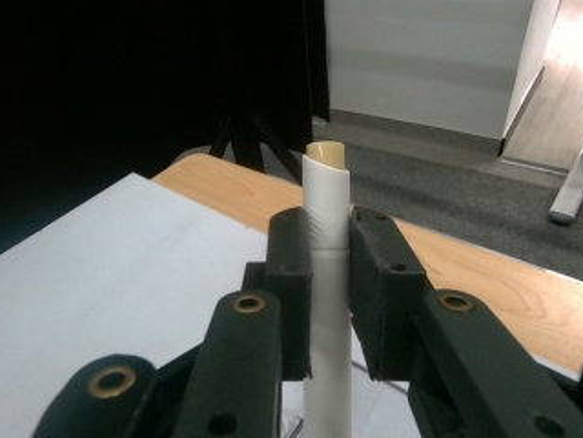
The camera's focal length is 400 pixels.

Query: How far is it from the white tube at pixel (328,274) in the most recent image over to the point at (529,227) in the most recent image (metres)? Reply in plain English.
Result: A straight line from the white tube at pixel (328,274) in the most recent image to the point at (529,227) in the most recent image would be 1.346 m long.
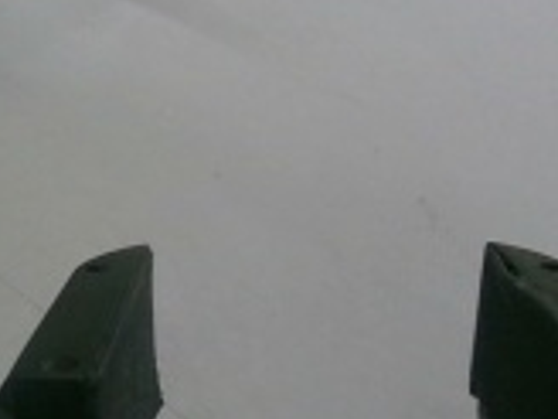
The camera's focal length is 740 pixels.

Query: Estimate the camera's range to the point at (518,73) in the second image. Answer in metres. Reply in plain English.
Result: The camera sees the point at (518,73) in the second image at a depth of 0.239 m.
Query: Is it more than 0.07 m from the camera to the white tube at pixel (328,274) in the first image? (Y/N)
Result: Y.
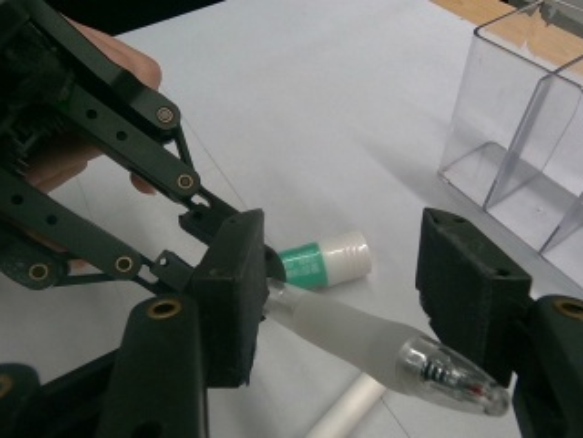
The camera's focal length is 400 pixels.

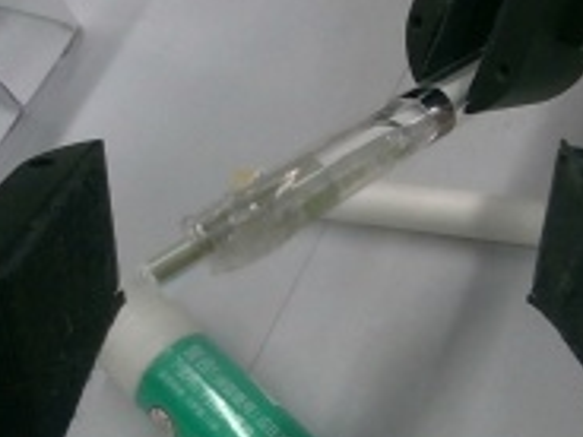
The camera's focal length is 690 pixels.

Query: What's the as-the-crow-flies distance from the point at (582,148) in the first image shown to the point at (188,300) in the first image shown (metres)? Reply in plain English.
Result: Measured point to point, the point at (582,148) in the first image shown and the point at (188,300) in the first image shown are 1.670 m apart.
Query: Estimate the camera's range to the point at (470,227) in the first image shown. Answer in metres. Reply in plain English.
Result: The image puts the point at (470,227) in the first image shown at a depth of 1.259 m.
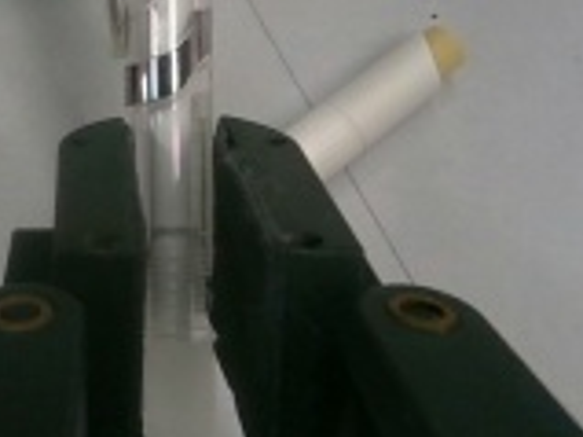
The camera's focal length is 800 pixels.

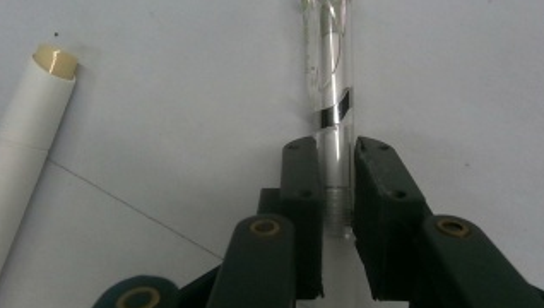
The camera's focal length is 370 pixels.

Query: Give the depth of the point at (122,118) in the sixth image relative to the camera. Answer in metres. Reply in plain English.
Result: The point at (122,118) in the sixth image is at a depth of 0.116 m.
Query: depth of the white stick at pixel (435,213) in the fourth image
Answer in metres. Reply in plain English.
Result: The camera's distance to the white stick at pixel (435,213) in the fourth image comes out to 0.185 m.
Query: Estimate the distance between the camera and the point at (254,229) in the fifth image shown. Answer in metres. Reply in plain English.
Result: Measured from the camera, the point at (254,229) in the fifth image shown is 0.079 m away.
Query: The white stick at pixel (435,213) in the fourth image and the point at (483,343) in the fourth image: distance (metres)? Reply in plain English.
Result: The white stick at pixel (435,213) in the fourth image and the point at (483,343) in the fourth image sit about 0.036 m from each other.
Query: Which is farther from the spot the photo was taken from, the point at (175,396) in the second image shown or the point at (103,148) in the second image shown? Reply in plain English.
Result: Between the point at (175,396) in the second image shown and the point at (103,148) in the second image shown, the more distant from the lens is the point at (103,148) in the second image shown.
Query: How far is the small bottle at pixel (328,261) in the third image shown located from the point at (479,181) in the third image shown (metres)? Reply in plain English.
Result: The 3D distance between the small bottle at pixel (328,261) in the third image shown and the point at (479,181) in the third image shown comes to 0.109 m.
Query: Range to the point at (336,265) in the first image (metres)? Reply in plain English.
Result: The camera sees the point at (336,265) in the first image at a depth of 0.097 m.
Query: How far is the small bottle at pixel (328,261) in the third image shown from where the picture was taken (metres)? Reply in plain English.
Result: The z-distance from the camera to the small bottle at pixel (328,261) in the third image shown is 0.208 m.
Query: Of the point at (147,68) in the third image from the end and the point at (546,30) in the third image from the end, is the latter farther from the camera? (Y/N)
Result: N.
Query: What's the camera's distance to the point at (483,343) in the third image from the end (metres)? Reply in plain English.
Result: Seen from the camera, the point at (483,343) in the third image from the end lies at a depth of 0.176 m.
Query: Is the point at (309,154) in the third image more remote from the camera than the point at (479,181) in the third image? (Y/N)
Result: Y.
